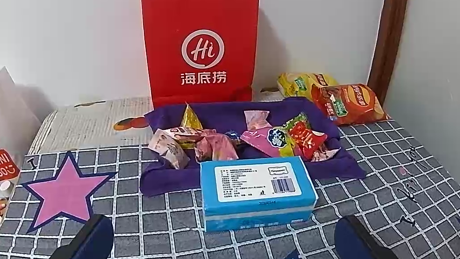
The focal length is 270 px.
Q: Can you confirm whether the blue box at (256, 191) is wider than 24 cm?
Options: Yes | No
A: No
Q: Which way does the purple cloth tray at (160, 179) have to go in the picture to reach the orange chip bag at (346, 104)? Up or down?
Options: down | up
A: up
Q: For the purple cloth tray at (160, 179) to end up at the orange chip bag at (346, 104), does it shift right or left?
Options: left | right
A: right
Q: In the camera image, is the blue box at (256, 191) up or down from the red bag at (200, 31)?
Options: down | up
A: down
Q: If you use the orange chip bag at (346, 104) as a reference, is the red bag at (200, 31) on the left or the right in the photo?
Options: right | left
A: left
